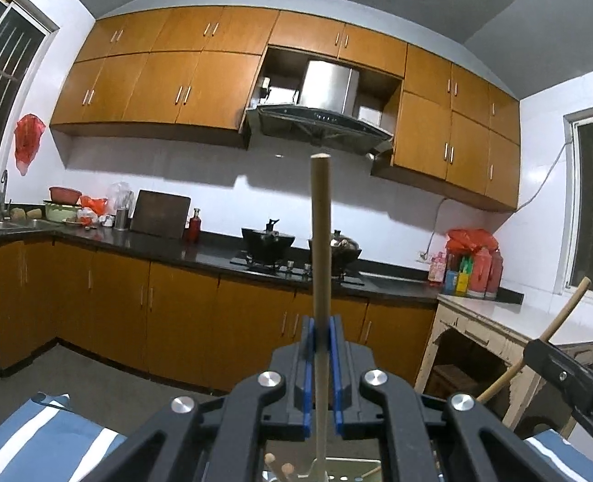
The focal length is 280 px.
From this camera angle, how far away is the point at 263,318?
1359 mm

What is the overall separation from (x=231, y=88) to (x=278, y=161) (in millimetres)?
617

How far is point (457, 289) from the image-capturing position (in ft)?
5.82

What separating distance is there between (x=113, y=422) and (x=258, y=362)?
851mm

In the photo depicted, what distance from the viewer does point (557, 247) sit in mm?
1211

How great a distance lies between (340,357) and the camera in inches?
3.56

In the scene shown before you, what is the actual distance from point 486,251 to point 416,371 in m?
0.97

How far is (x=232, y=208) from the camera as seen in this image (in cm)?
188.1

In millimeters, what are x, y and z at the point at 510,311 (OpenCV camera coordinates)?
(1089, 354, 1099)

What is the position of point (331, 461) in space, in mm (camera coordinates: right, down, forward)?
(34, 246, 242)

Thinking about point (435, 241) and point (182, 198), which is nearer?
point (182, 198)

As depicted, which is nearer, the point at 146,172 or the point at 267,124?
the point at 267,124

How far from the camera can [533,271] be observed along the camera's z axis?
1.40m

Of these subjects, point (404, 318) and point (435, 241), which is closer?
point (404, 318)

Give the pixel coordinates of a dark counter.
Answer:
(213, 255)

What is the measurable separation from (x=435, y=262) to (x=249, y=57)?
6.287ft

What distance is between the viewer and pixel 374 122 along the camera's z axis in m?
1.91

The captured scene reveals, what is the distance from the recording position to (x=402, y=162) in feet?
5.12
